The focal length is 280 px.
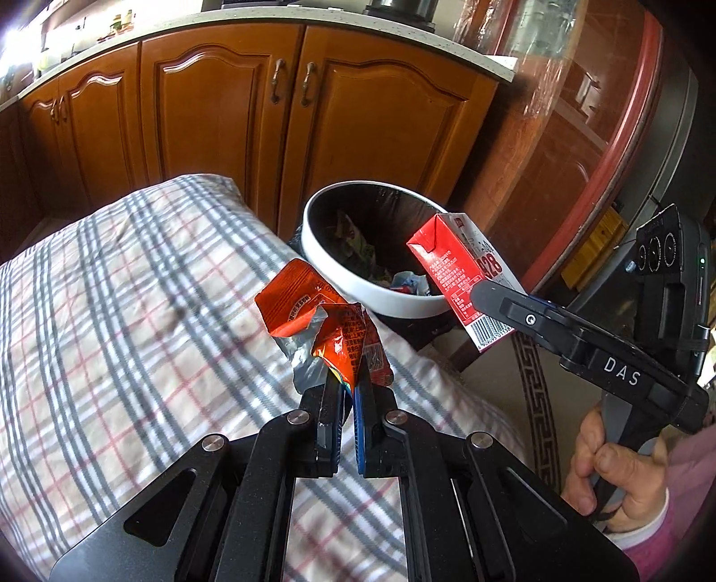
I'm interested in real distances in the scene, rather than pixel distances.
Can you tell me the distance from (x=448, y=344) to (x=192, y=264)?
2.153 feet

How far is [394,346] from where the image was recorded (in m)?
0.213

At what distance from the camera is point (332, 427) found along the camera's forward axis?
0.246ft

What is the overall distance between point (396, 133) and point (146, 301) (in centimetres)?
61.8

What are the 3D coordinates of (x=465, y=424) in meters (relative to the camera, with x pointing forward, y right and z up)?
(0.183, 0.094, -0.101)

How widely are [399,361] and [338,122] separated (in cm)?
58.3

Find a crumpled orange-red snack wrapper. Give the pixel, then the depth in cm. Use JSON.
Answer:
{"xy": [319, 323], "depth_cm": 11.7}

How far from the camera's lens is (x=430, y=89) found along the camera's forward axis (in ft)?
1.561

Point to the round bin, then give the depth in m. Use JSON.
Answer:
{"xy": [313, 242], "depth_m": 0.253}

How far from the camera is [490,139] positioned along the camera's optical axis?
1.965 feet

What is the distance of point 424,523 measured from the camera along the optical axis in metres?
0.040

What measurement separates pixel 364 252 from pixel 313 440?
347mm

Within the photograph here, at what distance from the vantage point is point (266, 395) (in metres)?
0.173

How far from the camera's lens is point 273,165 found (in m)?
0.652

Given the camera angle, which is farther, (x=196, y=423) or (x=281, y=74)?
(x=281, y=74)

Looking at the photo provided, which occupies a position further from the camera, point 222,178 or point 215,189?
point 222,178

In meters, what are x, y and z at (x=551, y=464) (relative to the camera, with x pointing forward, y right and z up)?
(0.614, 0.717, -0.590)

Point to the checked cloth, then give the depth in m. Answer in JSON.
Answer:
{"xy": [134, 291], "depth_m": 0.201}

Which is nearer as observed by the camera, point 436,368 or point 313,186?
point 436,368

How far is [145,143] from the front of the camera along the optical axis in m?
0.568
